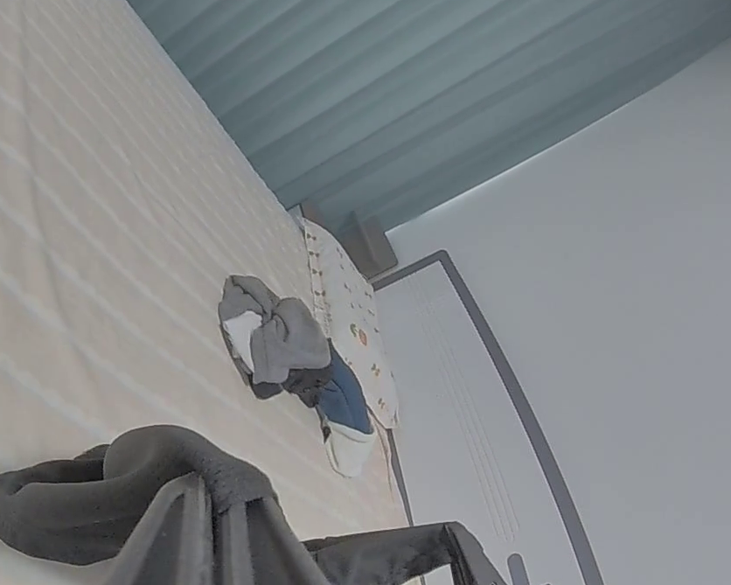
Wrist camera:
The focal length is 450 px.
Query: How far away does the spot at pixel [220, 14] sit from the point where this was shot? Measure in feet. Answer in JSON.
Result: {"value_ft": 4.4}
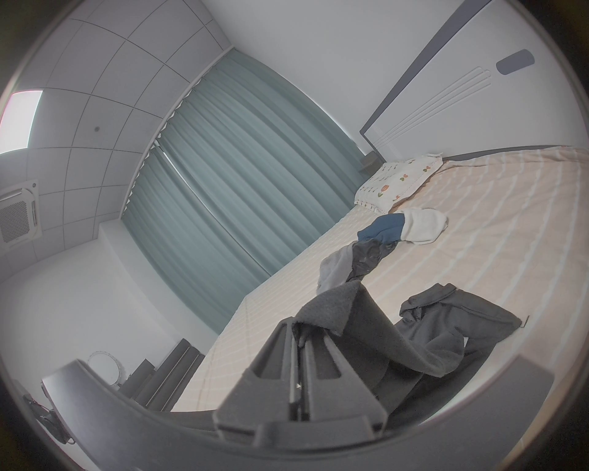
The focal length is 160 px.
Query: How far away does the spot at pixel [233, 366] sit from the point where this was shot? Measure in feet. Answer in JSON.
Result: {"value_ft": 1.9}
